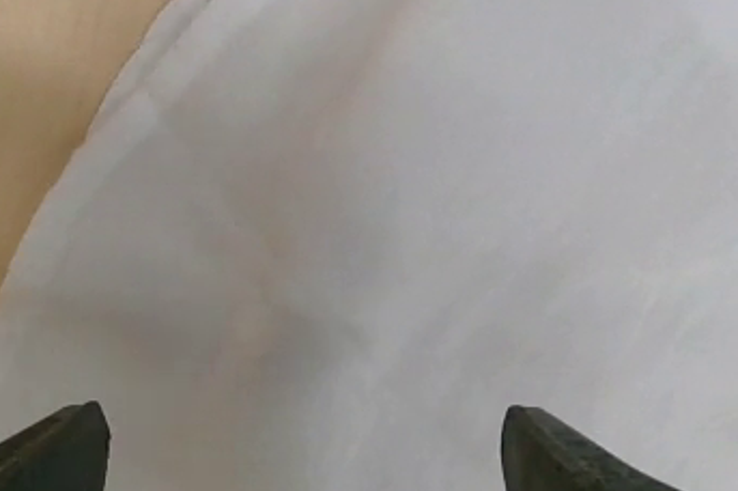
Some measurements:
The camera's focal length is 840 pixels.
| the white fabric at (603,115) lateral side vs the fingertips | right |
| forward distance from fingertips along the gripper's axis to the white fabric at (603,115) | 83 mm |
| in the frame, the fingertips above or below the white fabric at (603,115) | below |
